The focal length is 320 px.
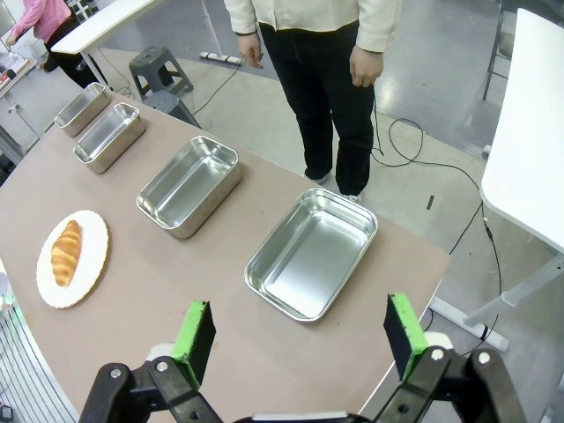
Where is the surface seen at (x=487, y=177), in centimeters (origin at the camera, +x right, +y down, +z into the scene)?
(38.1, -7.5, 50.3)

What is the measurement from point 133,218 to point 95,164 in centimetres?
19.1

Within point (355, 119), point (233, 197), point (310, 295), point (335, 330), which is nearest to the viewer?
point (335, 330)

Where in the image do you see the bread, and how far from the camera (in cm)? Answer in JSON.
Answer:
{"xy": [66, 252], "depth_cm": 53.6}

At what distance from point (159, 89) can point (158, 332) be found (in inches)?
89.13

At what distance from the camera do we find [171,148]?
2.202ft

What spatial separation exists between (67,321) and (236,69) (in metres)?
2.332

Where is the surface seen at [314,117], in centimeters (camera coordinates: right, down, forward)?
(12.4, -39.5, 120.8)

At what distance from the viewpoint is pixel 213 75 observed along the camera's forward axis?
7.802 feet

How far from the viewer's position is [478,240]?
132.7 cm

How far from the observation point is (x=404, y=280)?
441 millimetres

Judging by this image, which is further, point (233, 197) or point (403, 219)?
point (403, 219)

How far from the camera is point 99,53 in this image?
10.736 ft

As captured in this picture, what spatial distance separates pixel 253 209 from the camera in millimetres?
549

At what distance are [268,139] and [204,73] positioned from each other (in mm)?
1082

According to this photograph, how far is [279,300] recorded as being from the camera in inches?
18.11

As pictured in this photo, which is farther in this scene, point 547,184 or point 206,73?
point 206,73

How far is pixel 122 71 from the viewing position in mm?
2801
